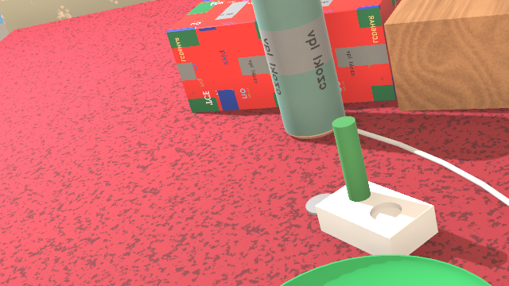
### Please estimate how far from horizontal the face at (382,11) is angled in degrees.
89

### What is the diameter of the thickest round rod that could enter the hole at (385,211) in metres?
0.020

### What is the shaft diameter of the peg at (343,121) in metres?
0.015

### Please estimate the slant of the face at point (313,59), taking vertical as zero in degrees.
0

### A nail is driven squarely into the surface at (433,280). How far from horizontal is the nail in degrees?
60

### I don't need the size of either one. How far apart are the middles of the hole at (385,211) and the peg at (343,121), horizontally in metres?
0.028

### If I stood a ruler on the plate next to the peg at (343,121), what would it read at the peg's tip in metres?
0.055

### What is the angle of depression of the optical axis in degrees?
26

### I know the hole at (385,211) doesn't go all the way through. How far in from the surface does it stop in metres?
0.004

